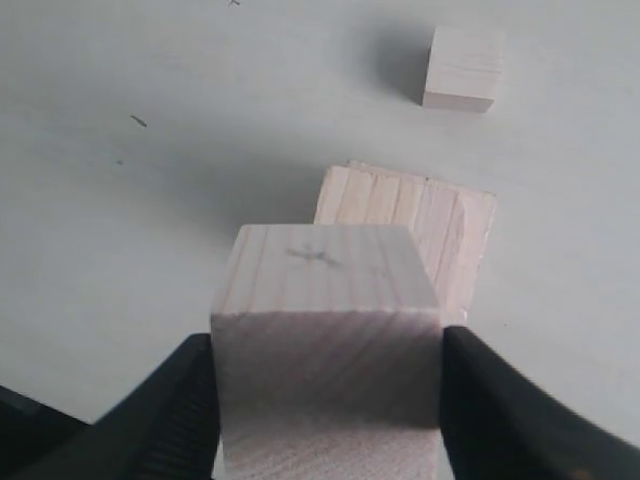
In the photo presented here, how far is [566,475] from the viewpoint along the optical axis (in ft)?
0.222

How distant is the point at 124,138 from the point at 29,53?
3.87 inches

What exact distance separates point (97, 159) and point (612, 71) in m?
0.351

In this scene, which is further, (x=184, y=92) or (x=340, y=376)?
(x=184, y=92)

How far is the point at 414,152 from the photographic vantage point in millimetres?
354

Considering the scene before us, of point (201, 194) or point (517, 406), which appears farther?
point (201, 194)

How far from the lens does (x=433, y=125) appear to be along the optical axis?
1.155 ft

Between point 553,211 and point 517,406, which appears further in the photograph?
point 553,211

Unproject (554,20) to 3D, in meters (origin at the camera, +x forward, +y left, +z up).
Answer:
(0.339, -0.149, 0.140)

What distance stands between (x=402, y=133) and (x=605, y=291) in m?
0.162

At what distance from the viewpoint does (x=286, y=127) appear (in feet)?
1.203

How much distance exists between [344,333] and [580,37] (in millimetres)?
313

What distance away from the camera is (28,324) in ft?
1.314

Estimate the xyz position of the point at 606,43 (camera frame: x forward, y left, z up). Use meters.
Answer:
(0.335, -0.179, 0.123)

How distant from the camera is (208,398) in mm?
111

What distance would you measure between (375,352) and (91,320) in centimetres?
34.0

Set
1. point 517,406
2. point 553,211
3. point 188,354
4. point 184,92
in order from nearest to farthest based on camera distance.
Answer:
point 517,406
point 188,354
point 553,211
point 184,92

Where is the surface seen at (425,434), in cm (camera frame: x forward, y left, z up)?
(7.7, -1.5, -2.7)

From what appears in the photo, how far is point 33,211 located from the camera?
397 millimetres

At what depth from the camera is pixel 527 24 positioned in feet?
1.119

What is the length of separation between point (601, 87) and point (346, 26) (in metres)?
0.167

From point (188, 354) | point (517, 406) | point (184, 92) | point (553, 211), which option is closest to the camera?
point (517, 406)

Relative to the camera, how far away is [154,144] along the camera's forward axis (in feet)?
1.253
